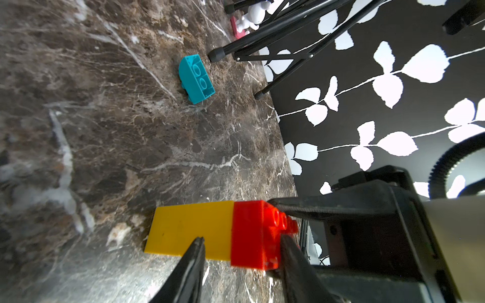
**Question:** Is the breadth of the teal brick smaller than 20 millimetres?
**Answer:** no

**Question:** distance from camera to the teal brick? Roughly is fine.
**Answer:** approx. 213 millimetres

